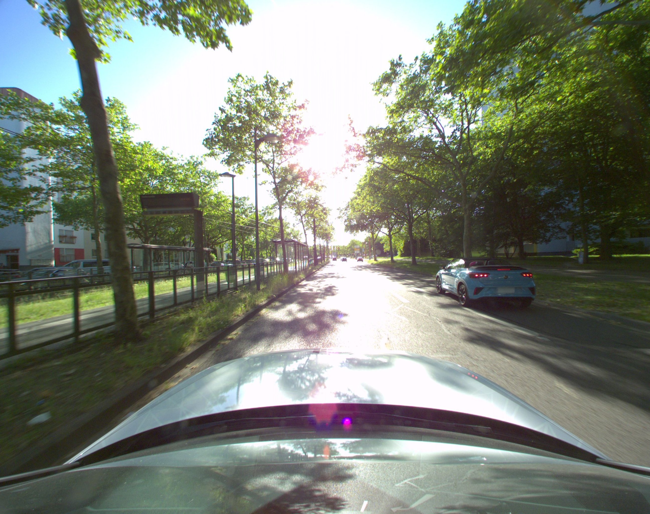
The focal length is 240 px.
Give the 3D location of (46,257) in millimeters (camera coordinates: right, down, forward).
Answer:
(-35010, 280, 30086)

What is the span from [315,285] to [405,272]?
12461 mm

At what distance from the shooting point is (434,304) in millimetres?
7711

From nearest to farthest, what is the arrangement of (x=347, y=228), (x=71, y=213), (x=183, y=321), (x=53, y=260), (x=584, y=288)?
1. (x=183, y=321)
2. (x=584, y=288)
3. (x=71, y=213)
4. (x=53, y=260)
5. (x=347, y=228)

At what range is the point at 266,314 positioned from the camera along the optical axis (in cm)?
654

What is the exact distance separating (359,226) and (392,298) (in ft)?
148

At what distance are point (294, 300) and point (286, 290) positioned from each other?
6.79 ft

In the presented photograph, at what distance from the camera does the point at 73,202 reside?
25617 millimetres

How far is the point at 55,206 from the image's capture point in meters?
23.2

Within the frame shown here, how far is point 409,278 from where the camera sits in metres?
16.2

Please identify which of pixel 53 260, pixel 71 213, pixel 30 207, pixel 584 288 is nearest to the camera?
pixel 584 288

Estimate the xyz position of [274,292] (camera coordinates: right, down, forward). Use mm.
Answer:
(-2074, 1393, 9212)

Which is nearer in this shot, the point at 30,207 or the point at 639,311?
the point at 639,311

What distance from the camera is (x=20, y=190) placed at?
13.6 m

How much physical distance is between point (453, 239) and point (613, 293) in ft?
88.3

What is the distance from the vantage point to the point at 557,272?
1371cm

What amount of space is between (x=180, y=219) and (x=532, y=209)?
144ft

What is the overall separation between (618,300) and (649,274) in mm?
7490

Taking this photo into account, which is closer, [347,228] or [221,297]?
[221,297]

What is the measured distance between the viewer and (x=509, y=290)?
6.38m

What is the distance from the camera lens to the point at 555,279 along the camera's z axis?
11092mm

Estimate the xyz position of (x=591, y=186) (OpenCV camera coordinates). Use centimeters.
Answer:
(1738, -451, 1612)

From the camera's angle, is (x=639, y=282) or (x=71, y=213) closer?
(x=639, y=282)
